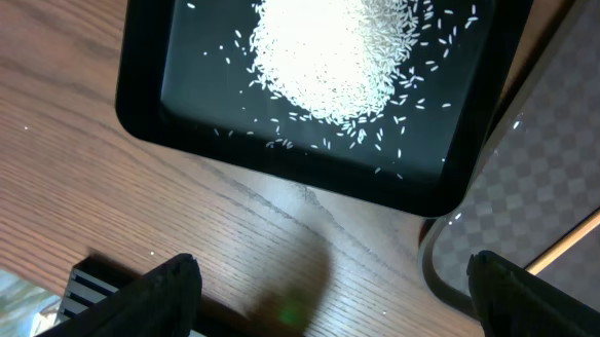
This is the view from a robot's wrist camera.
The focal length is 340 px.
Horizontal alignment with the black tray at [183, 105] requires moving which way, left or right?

left

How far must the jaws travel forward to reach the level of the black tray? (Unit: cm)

approximately 20.5 cm

